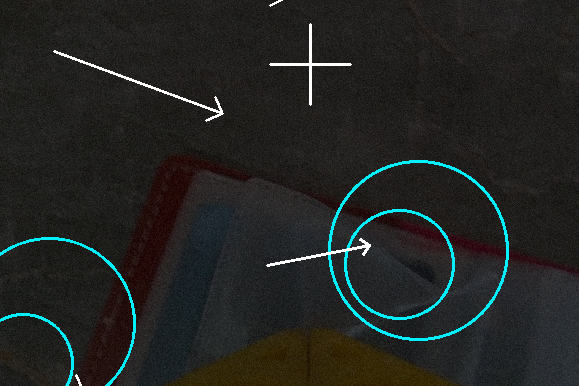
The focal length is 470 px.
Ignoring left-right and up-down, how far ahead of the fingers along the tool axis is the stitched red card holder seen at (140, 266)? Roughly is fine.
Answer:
2cm
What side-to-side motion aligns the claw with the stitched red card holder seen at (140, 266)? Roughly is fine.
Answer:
Left by 4cm
